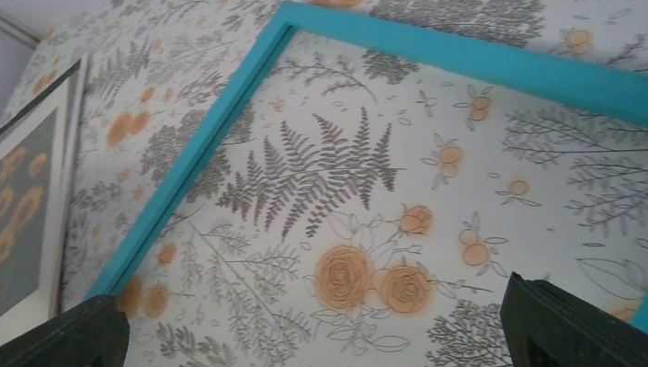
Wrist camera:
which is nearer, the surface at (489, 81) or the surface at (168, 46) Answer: The surface at (489, 81)
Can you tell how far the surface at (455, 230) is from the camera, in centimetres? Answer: Approx. 22.3 centimeters
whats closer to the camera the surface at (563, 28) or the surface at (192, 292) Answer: The surface at (563, 28)
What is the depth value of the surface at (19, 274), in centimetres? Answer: Approx. 45.7 centimeters
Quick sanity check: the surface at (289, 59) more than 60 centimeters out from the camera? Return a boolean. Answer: False
